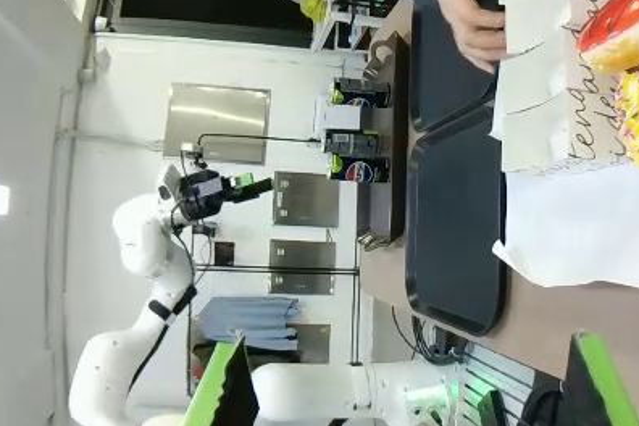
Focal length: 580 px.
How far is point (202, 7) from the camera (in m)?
3.955
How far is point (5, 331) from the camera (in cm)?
271.0
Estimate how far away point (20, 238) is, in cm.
295.2
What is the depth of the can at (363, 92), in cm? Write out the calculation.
Actual span ≈ 10.7 cm
Endpoints: (333, 90), (389, 95)
Span in the image = √((389 − 333)² + (95 − 90)²) = 56 px
Distance from the camera = focal length × actual span ÷ span in the image = 580 × 10.7 ÷ 56 = 110.8 cm
